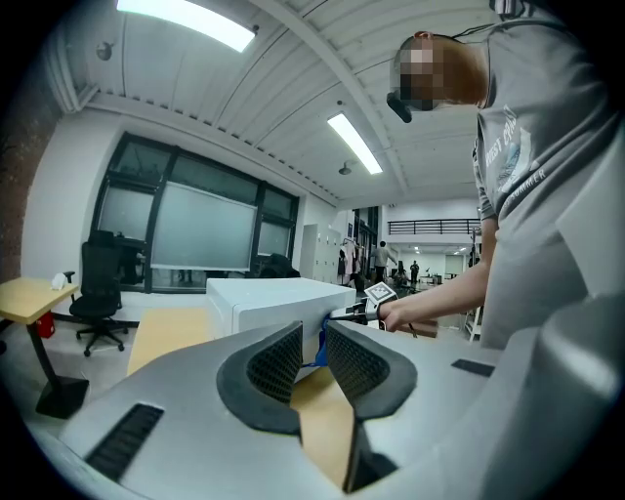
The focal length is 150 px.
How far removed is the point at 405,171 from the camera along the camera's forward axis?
2366 mm

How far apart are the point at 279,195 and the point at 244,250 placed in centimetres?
151.8

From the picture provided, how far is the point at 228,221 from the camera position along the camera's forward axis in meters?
2.432

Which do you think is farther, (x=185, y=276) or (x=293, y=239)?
(x=293, y=239)

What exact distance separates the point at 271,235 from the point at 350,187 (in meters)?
2.190

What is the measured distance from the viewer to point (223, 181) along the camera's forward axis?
7.739 ft

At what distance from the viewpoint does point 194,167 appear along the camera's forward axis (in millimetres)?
1940

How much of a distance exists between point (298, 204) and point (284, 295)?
132.70 inches

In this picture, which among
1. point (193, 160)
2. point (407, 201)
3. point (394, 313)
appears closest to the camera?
point (394, 313)

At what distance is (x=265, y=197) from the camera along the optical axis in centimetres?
302.3

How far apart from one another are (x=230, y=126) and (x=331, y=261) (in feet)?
10.515

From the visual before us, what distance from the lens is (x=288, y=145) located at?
85.51 inches

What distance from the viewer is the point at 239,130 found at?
1.773 m

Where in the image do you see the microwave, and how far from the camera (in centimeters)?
(265, 298), 32.5 centimeters

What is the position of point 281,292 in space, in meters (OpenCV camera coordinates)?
(-0.092, 0.122, 0.405)

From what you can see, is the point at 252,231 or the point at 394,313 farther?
the point at 252,231

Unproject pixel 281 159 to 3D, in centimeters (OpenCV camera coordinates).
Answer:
(-62.4, -173.4, 256.0)

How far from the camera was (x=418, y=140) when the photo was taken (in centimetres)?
157.3
